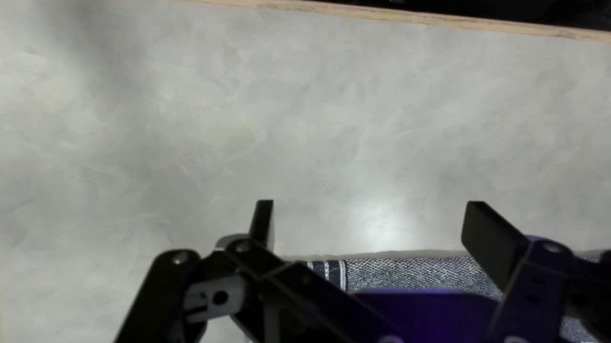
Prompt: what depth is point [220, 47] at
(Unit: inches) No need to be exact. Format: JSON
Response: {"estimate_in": 14}

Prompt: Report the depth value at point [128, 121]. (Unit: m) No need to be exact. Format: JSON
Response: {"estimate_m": 0.36}

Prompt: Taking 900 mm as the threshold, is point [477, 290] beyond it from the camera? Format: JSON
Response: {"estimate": false}

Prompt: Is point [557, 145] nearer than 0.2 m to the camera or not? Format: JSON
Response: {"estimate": false}

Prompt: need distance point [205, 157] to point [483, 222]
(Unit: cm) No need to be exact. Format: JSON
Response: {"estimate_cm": 30}

